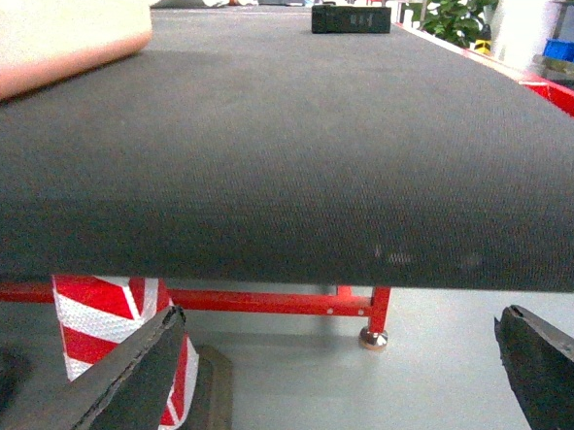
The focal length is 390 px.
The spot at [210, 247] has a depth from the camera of 193 millimetres.
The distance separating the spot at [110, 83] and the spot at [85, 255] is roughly 172 millimetres.
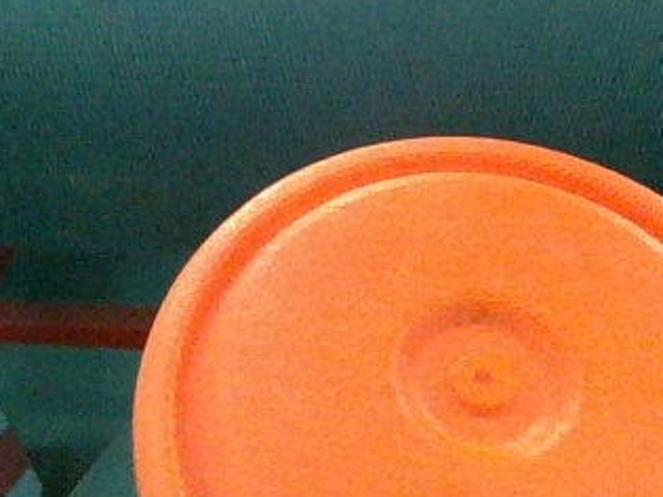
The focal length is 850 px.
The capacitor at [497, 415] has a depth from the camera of 64 millimetres.
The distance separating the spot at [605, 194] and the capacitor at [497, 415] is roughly 21 millimetres.
